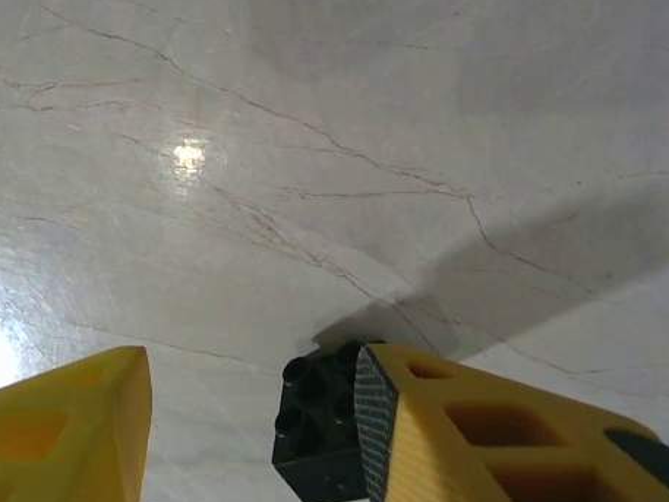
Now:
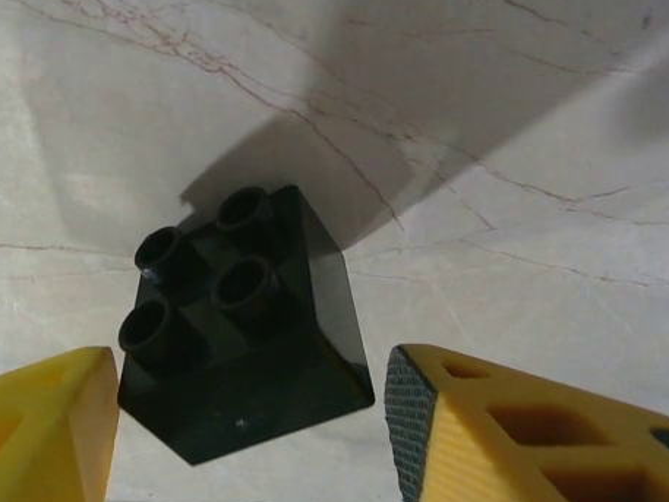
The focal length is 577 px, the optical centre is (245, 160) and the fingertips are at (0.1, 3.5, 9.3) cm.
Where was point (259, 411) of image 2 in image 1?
[352, 482]
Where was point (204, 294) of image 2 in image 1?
[324, 406]
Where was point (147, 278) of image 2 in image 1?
[288, 387]
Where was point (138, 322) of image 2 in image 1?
[285, 418]
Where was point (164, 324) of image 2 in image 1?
[302, 423]
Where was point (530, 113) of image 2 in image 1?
[536, 318]
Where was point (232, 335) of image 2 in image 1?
[339, 436]
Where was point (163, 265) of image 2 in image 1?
[299, 382]
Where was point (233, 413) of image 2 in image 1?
[336, 480]
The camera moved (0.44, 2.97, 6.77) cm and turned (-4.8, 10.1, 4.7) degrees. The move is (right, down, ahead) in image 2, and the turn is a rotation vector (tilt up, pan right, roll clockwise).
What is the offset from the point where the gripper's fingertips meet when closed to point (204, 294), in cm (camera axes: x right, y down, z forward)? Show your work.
Match in image 1: (324, 406)
Lens distortion: small
With the camera's turn undone = (324, 406) rotated by (4.8, -10.1, -4.7) degrees = (238, 345)
Shift in y = 345 − 294 = 51 px
Pixels from centre = 345 − 160 = 185 px
Depth = (focal length × move down − pixels from centre × move ahead) / shift = (577 × 2.97 − 185 × 6.77) / 51 = (1713.69 − 1252.45) / 51 = 461.24 / 51 = 9.0 cm
Right of the camera = (x − centre x) × depth / focal length = (204 − 245) × 9.0 / 577 = -0.6 cm
Down from the camera = (y − centre y) × depth / focal length = (294 − 160) × 9.0 / 577 = 2.1 cm
Offset = (right, down, depth) − fingertips = (-0.6, 2.1, 9.0) − (0.1, 3.5, 9.3) = (-0.7, -1.4, -0.3) cm
Between the fingers? maybe
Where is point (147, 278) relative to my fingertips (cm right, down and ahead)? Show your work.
Match in image 1: (288, 387)
Lens distortion: small
With the camera's turn undone = (288, 387) rotated by (4.8, -10.1, -4.7) degrees = (202, 333)
Shift in x = 202 − 147 = 55 px
Pixels from centre = 202 − 245 = -43 px
Depth = (focal length × move right − pixels from centre × move ahead) / shift = (577 × 0.44 − (-43) × 6.77) / 55 = (253.88 − (-291.11)) / 55 = 544.99 / 55 = 9.9 cm
Right of the camera = (x − centre x) × depth / focal length = (147 − 245) × 9.9 / 577 = -1.7 cm
Down from the camera = (y − centre y) × depth / focal length = (278 − 160) × 9.9 / 577 = 2.0 cm
Offset = (right, down, depth) − fingertips = (-1.7, 2.0, 9.9) − (0.1, 3.5, 9.3) = (-1.8, -1.5, 0.6) cm
Between the fingers? maybe
